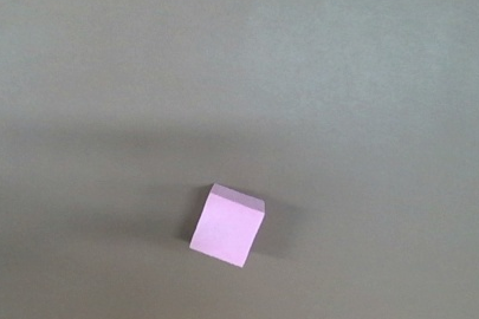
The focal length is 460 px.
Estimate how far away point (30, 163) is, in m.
0.542
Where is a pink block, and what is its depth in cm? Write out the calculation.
Location: (231, 220)
Endpoints: (201, 214), (255, 235)
Apparent size = √((255 − 201)² + (235 − 214)²) = 58 px
Actual size ≈ 5.8 cm
Depth = focal length × actual size / apparent size = 460 × 5.8 / 58 = 46.0 cm
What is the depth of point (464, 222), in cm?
47.9
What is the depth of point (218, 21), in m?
0.471
